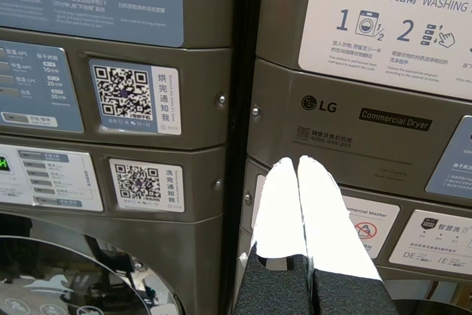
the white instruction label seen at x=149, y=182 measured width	9.9 cm.
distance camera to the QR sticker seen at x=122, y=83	37.5 cm.
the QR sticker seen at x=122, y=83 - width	6.2 cm.
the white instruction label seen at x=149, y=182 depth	46.3 cm.
